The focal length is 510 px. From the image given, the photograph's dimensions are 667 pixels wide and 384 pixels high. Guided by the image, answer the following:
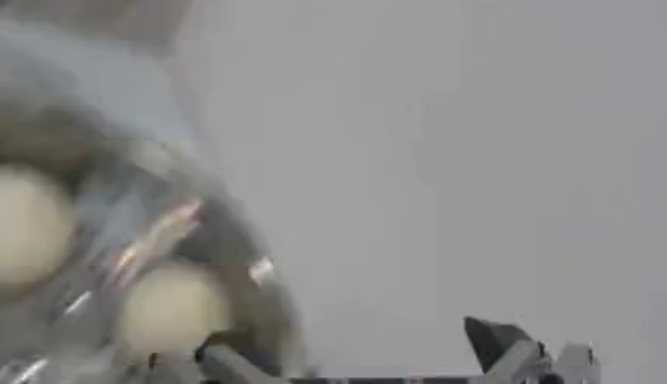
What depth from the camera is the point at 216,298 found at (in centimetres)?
33.8

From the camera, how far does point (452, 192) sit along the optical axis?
45.5 centimetres

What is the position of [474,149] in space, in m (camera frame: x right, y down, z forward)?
(0.122, -0.037, 0.441)

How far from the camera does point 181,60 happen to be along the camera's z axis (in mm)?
828

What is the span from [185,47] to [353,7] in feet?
1.218

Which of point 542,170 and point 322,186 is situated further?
point 322,186

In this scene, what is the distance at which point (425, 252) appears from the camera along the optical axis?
471mm

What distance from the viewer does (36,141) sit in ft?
1.069

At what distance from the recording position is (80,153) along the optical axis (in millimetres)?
342

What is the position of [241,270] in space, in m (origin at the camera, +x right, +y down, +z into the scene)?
(-0.064, 0.055, 0.352)

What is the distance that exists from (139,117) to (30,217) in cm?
45.7

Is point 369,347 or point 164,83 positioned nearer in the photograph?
point 369,347

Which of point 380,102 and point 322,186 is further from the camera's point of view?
point 322,186

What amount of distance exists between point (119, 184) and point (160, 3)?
62.8 cm

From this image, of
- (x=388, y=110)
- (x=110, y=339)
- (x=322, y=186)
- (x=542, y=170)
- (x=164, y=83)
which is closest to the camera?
(x=110, y=339)

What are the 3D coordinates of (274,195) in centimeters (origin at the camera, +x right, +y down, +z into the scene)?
(-7.4, 0.5, 63.7)

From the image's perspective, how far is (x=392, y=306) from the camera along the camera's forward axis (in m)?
0.496

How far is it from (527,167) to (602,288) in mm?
107

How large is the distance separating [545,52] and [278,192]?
0.348 metres

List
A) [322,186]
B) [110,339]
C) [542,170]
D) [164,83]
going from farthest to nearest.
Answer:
[164,83]
[322,186]
[542,170]
[110,339]

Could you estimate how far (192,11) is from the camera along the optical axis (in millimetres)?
808

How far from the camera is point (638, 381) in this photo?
344 millimetres

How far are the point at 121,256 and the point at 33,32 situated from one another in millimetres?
516
